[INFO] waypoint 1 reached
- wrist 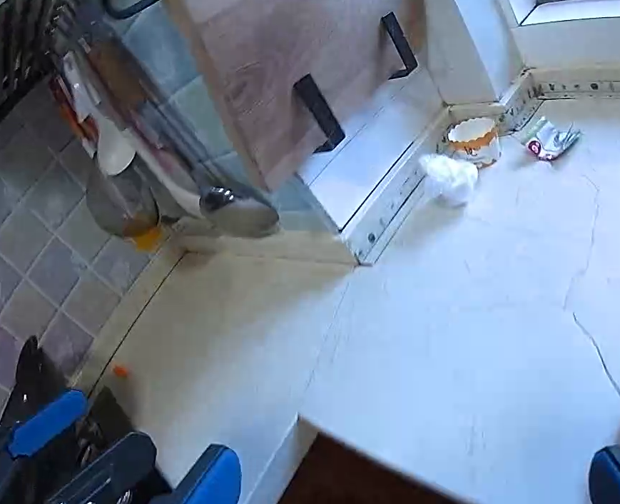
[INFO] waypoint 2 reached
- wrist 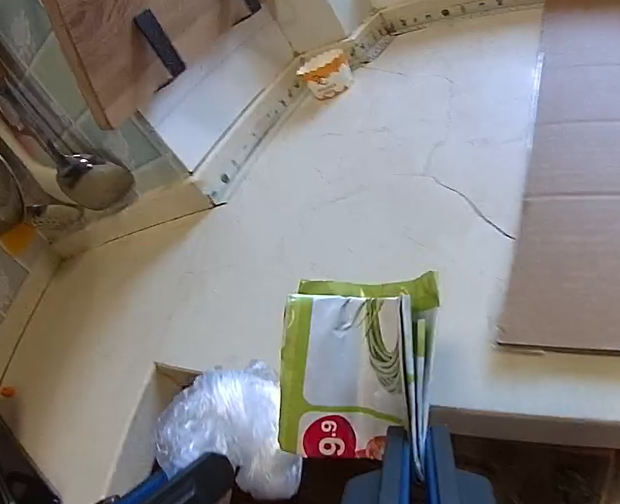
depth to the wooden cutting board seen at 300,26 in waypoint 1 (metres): 0.336
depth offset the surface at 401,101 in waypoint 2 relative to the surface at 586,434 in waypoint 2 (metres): 0.254
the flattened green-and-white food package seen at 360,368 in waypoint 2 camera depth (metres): 0.129
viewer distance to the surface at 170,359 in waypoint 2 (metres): 0.325
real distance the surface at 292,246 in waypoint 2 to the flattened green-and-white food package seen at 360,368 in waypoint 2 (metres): 0.202
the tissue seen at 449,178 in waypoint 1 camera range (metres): 0.436
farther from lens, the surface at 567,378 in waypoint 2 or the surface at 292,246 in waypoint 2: surface at 292,246 in waypoint 2
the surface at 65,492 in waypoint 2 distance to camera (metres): 0.311
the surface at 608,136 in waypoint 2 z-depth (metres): 0.222
